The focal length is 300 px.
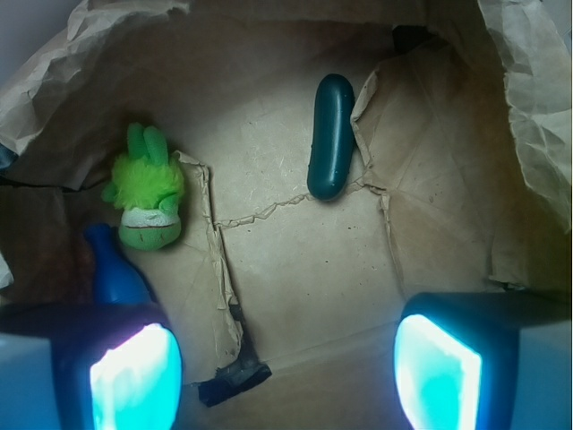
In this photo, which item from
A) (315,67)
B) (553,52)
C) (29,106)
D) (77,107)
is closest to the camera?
(553,52)

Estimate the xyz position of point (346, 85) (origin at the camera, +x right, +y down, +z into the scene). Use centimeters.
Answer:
(4.3, -7.7, 16.8)

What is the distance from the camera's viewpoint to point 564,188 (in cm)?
8.0

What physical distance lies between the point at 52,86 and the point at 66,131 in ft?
0.16

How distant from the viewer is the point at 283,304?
0.19 m

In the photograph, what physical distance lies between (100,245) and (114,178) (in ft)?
0.17

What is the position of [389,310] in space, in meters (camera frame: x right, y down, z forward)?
(0.072, 0.056, 0.181)

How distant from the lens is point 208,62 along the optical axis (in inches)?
6.65

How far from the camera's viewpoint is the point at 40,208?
0.549ft

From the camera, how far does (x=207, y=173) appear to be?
195 mm

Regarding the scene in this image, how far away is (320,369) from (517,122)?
0.17 m

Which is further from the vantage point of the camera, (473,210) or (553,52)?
(473,210)

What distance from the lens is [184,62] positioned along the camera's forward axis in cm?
16.3

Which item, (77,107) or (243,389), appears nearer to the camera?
(77,107)

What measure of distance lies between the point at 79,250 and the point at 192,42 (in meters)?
0.15

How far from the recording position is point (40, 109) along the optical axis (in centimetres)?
11.0

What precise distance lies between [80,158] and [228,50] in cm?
11.2

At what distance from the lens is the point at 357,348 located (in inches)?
7.21

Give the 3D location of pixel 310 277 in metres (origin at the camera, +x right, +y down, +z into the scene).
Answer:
(0.024, 0.037, 0.188)

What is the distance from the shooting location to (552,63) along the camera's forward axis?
7.3 centimetres

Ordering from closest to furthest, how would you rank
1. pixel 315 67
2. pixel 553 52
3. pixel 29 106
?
pixel 553 52, pixel 29 106, pixel 315 67

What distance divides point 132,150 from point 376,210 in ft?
0.49

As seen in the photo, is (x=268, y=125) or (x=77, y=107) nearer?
(x=77, y=107)
